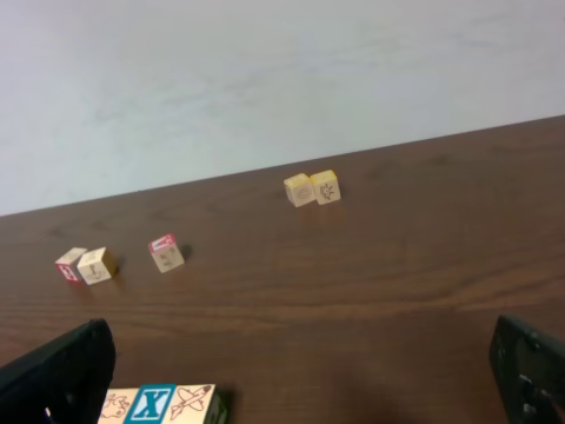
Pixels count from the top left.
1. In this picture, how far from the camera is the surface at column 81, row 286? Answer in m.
0.470 m
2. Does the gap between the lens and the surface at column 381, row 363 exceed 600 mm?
No
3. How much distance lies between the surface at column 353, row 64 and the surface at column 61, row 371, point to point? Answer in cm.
52.3 cm
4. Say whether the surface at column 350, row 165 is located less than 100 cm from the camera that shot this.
Yes
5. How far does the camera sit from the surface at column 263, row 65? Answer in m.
0.544 m
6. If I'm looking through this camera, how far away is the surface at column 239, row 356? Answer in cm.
31.7 cm
